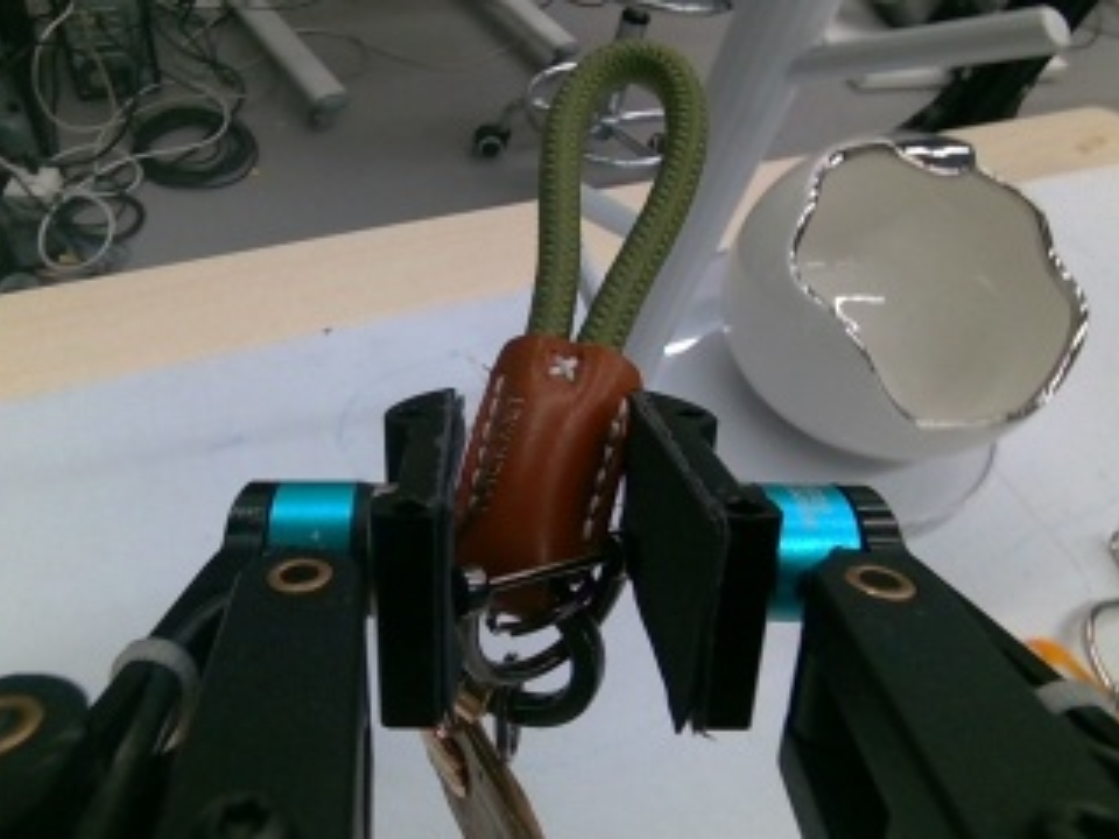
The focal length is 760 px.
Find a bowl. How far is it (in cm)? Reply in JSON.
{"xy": [903, 302], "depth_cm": 35.3}
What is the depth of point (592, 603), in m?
0.095
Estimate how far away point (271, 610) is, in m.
0.064
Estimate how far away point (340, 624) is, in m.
0.063
